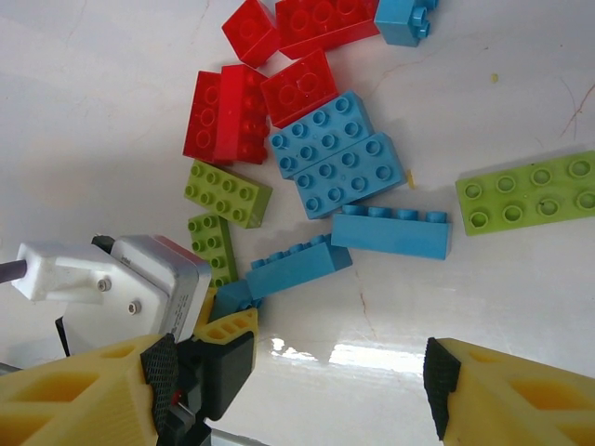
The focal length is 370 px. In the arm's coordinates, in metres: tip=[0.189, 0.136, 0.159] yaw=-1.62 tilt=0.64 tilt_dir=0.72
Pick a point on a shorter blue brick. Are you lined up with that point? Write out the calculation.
Shorter blue brick: pixel (363, 228)
Going straight down, the gripper lands at: (409, 272)
Error right in the image ≈ -0.020 m
Error up in the image ≈ 0.028 m
Image right, in the arm's axes = (cos(yaw), sin(yaw)) = (cos(-1.62), sin(-1.62)) = (-0.049, -0.999)
Image up, in the arm's axes = (-sin(yaw), cos(yaw)) = (0.999, -0.049)
Move = error right * image right + error up * image up = -0.020 * (-0.049, -0.999) + 0.028 * (0.999, -0.049) = (0.029, 0.019) m
Target = tip + move = (0.189, 0.136) + (0.029, 0.019) = (0.218, 0.155) m
Length of the move = sqrt(0.029^2 + 0.019^2) = 0.035 m
Lined up (within 0.02 m)? 0.035 >= 0.02, so no
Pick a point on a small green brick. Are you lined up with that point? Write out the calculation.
Small green brick: pixel (552, 190)
Going straight down, the gripper lands at: (409, 272)
Error right in the image ≈ 0.072 m
Error up in the image ≈ 0.049 m
Image right, in the arm's axes = (cos(yaw), sin(yaw)) = (cos(-1.62), sin(-1.62)) = (-0.049, -0.999)
Image up, in the arm's axes = (-sin(yaw), cos(yaw)) = (0.999, -0.049)
Move = error right * image right + error up * image up = 0.072 * (-0.049, -0.999) + 0.049 * (0.999, -0.049) = (0.045, -0.074) m
Target = tip + move = (0.189, 0.136) + (0.045, -0.074) = (0.234, 0.062) m
Length of the move = sqrt(0.045^2 + (-0.074)^2) = 0.087 m
Lined up (within 0.02 m)? 0.087 >= 0.02, so no
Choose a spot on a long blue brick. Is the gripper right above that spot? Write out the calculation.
Long blue brick: pixel (336, 125)
Going straight down, the gripper lands at: (409, 272)
Error right in the image ≈ -0.041 m
Error up in the image ≈ 0.090 m
Image right, in the arm's axes = (cos(yaw), sin(yaw)) = (cos(-1.62), sin(-1.62)) = (-0.049, -0.999)
Image up, in the arm's axes = (-sin(yaw), cos(yaw)) = (0.999, -0.049)
Move = error right * image right + error up * image up = -0.041 * (-0.049, -0.999) + 0.090 * (0.999, -0.049) = (0.092, 0.037) m
Target = tip + move = (0.189, 0.136) + (0.092, 0.037) = (0.281, 0.173) m
Length of the move = sqrt(0.092^2 + 0.037^2) = 0.099 m
Lined up (within 0.02 m)? 0.099 >= 0.02, so no
